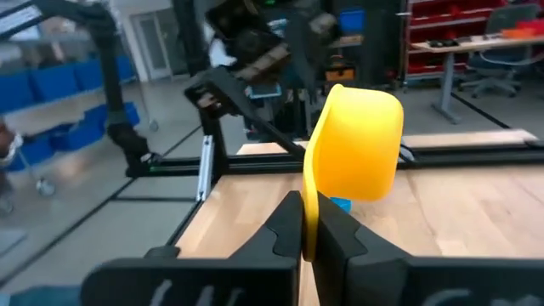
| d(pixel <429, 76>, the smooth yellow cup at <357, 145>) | 13.1 ft |
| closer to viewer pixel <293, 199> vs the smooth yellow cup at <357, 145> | pixel <293, 199> |
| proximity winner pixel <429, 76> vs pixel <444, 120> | pixel <444, 120> |
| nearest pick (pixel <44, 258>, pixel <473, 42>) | pixel <44, 258> |
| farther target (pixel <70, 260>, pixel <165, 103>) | pixel <165, 103> |
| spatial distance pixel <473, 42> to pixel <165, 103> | 15.3 ft |
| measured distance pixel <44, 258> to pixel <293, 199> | 7.7 ft |
